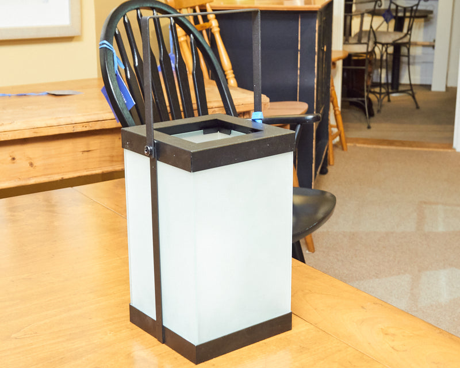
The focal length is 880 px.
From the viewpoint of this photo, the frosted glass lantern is 4.1 feet away.
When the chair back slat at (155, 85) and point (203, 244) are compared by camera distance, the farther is the chair back slat at (155, 85).
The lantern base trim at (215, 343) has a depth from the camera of 4.2 feet.
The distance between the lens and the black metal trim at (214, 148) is 4.0 feet.
